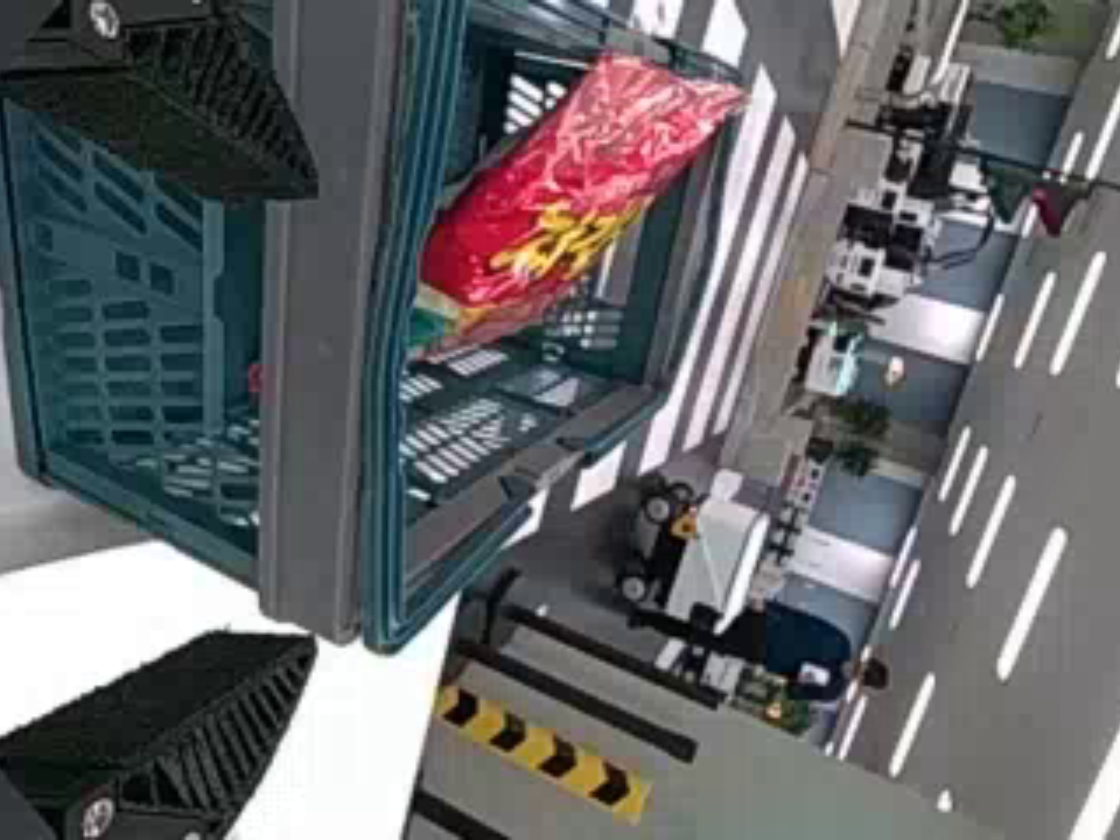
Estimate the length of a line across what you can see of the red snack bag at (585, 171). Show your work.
Actual size ~ 14.1 cm
Endpoints: (445, 312), (680, 77)
Size in the image = sqrt((680 - 445)**2 + (312 - 77)**2) = 332 px
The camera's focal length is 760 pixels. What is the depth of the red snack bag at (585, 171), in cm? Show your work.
Depth = focal length * actual size / size in the image = 760 * 14.1 / 332 = 32.3 cm
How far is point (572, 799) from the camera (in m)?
2.49
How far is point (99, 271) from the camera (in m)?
0.24
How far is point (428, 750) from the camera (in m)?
2.66
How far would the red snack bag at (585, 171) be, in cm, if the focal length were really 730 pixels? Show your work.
Depth = focal length * actual size / size in the image = 730 * 14.1 / 332 = 31.0 cm
